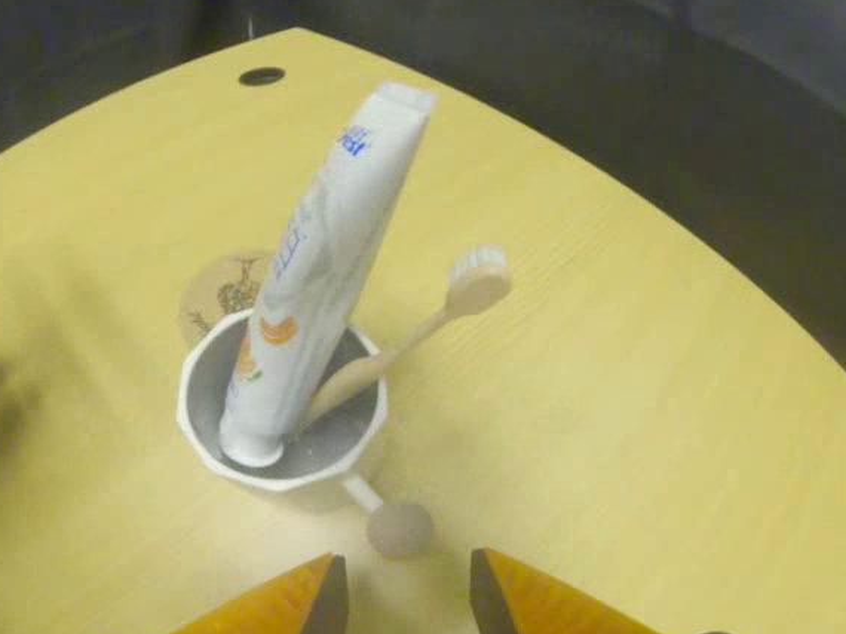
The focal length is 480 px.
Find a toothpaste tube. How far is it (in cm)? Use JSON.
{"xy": [325, 254], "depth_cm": 13.6}
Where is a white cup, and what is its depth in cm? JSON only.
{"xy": [305, 484], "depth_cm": 14.7}
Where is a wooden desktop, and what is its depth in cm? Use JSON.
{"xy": [673, 416], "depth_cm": 27.9}
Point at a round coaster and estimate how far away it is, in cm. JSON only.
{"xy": [221, 290], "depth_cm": 29.4}
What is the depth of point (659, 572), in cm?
22.2
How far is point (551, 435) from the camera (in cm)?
26.7
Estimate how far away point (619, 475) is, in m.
0.26
